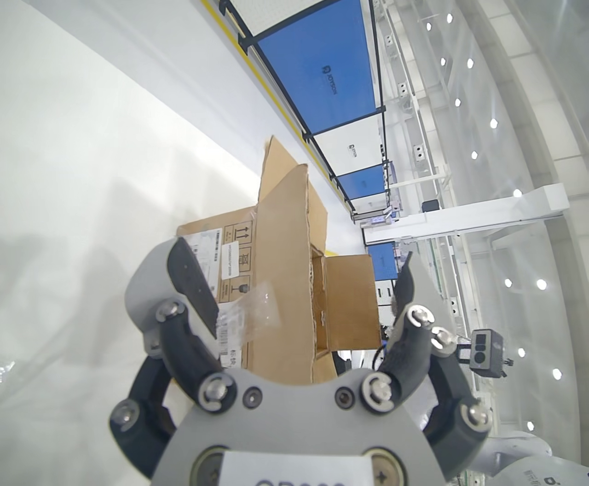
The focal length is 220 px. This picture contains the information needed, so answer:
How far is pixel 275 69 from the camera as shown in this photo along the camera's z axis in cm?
217.9

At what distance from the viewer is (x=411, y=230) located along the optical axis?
22.306 feet

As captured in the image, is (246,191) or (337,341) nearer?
(337,341)

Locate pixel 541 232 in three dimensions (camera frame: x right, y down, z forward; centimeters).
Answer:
(622.3, -26.1, 522.6)

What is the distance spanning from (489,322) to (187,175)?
880.2 cm

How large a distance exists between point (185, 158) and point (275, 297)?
348 millimetres

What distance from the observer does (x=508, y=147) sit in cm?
549.9

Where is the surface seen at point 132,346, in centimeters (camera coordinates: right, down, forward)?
(-22.2, 13.6, 27.7)

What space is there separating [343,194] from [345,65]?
3076 millimetres

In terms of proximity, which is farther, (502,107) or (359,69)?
(502,107)

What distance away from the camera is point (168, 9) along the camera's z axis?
3.888ft

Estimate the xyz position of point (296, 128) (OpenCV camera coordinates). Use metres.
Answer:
(-0.056, -1.547, 2.950)

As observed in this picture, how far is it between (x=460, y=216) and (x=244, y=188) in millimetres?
7413

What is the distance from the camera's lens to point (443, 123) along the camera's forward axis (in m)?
6.771

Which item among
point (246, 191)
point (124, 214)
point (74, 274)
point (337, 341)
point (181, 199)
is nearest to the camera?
point (74, 274)

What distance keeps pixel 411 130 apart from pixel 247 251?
794.7 centimetres

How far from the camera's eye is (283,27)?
1.793 metres

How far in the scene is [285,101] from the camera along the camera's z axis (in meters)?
2.620

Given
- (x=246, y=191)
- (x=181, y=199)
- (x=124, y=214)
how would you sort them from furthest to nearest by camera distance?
1. (x=246, y=191)
2. (x=181, y=199)
3. (x=124, y=214)

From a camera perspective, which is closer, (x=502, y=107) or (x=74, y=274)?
(x=74, y=274)

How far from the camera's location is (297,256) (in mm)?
196

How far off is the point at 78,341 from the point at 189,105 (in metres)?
1.482

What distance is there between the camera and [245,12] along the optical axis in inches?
65.38
